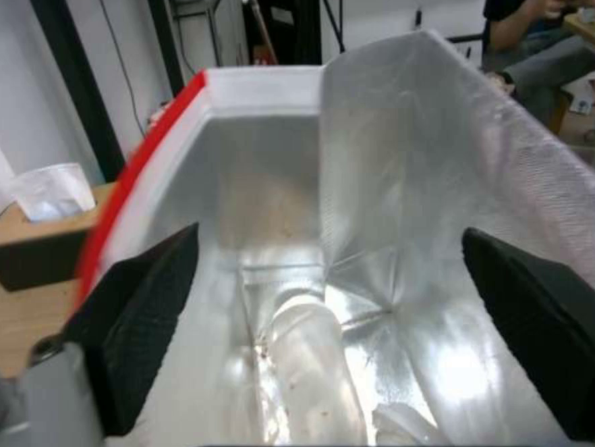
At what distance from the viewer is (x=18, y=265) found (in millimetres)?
545

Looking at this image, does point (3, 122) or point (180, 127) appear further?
point (3, 122)

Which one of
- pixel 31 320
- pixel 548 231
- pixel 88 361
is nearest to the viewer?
pixel 88 361

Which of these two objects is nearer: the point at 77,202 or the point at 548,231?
the point at 548,231

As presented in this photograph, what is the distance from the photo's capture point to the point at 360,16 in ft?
7.507

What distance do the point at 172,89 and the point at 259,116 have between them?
3.228 ft

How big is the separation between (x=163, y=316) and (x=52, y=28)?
2.312 feet

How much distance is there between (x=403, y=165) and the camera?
338 mm

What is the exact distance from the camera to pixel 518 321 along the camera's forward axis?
3.54 inches

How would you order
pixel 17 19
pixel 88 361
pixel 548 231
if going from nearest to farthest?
pixel 88 361, pixel 548 231, pixel 17 19

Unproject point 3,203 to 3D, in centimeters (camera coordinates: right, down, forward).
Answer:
(-52.4, -2.7, 59.0)

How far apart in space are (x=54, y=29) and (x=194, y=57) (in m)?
0.959

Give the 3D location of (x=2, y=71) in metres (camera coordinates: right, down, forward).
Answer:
(-0.518, -0.201, 0.580)

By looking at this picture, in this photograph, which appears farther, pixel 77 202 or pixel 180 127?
pixel 77 202

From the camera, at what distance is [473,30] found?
236.8cm

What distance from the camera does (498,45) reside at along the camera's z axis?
1466 millimetres

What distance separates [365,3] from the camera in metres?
2.248

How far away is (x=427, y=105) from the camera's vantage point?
0.292m

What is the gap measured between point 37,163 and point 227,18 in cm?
143.8

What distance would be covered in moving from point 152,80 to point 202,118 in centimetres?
89.4

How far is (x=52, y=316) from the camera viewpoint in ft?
1.742

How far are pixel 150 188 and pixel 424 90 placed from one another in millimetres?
233

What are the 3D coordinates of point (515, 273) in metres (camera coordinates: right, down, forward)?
(0.061, 0.011, 0.090)
